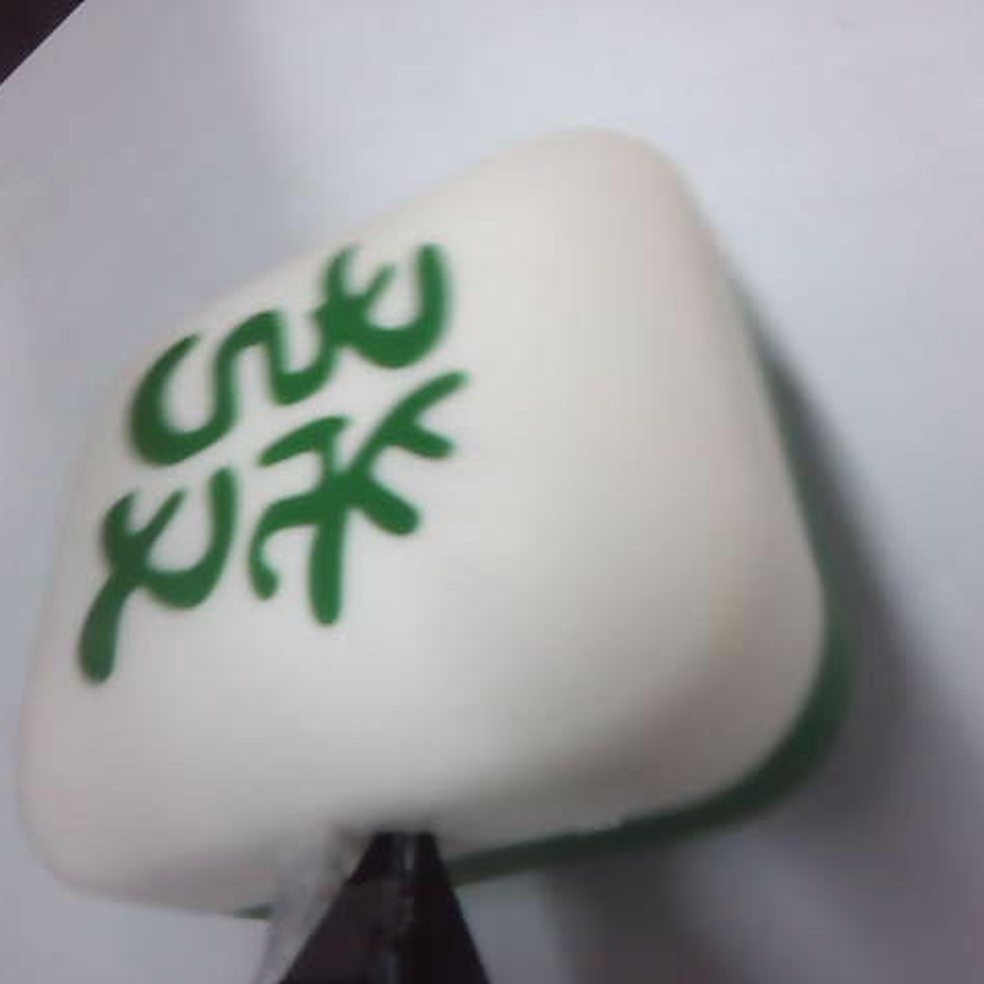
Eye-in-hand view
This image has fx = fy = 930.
Prompt: In 3D, how far are the fingertips from the foam mahjong at column 439, row 534? Round it.
Response: From the end effector fingertips to the foam mahjong at column 439, row 534 it is 3 cm.

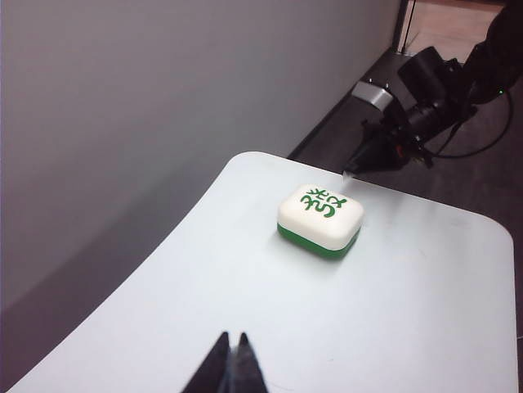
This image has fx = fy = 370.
Prompt: In 3D, how far are the fingertips from the foam mahjong at column 320, row 219? Round it.
Response: From the end effector fingertips to the foam mahjong at column 320, row 219 it is 38 cm.

